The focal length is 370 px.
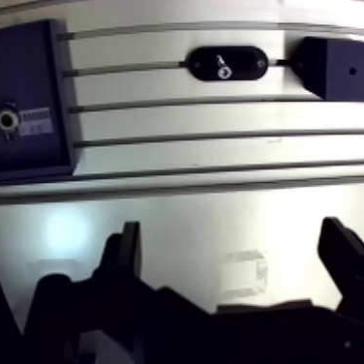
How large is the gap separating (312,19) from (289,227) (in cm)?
31.6

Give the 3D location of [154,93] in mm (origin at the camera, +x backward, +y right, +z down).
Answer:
(-477, -36, -116)

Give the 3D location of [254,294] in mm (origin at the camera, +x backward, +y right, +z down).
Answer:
(-622, 127, 195)

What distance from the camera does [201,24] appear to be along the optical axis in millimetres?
449

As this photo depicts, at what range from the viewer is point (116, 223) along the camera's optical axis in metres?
0.544

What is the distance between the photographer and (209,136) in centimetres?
51.2

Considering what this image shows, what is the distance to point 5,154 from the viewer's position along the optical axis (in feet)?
1.599

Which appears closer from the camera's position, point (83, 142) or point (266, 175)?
point (83, 142)

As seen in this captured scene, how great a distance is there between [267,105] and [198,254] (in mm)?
251

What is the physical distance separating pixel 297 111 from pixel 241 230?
200mm

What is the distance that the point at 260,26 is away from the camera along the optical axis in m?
0.453

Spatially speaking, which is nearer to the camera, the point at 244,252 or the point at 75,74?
the point at 75,74

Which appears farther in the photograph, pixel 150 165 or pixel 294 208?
pixel 294 208

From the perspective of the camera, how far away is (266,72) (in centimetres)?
47.3

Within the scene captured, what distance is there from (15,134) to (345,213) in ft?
1.708

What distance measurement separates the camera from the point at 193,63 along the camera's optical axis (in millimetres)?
453

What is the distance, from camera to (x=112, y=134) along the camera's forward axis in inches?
19.53
